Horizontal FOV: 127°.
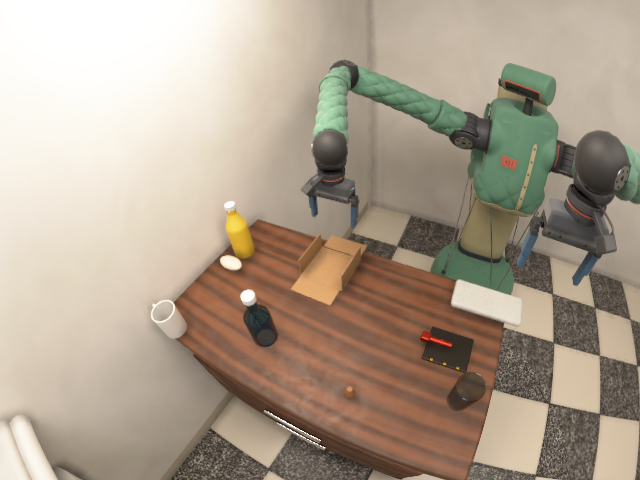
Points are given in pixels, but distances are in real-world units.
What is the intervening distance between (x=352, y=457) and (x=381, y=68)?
2042mm

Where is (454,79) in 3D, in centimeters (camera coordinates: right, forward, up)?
(81.5, 143.3, 97.3)

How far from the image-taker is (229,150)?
0.869 meters

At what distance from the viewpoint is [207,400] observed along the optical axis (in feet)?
3.556

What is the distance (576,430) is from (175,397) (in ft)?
6.333

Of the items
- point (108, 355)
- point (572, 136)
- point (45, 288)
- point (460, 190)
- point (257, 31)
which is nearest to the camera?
point (45, 288)

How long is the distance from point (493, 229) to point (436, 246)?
0.602 metres

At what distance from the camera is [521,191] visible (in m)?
0.959

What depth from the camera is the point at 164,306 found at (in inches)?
28.31

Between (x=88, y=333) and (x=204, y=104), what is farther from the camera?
(x=204, y=104)

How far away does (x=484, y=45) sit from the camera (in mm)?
1200

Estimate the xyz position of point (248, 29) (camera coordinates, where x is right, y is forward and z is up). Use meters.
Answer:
(-0.231, 0.740, 0.679)

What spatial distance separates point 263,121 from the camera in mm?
965

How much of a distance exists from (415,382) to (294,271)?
1.578ft

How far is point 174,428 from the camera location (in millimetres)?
912

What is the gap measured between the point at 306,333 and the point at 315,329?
0.026m

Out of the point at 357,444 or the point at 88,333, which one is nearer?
the point at 357,444

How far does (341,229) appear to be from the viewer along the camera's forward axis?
1.941 metres

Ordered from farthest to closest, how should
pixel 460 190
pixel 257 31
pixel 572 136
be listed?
pixel 460 190 → pixel 572 136 → pixel 257 31

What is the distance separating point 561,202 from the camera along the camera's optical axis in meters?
0.327

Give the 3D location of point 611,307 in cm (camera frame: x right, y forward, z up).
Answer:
(213.2, 129.7, -49.4)

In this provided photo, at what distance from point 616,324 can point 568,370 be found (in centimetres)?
68.2
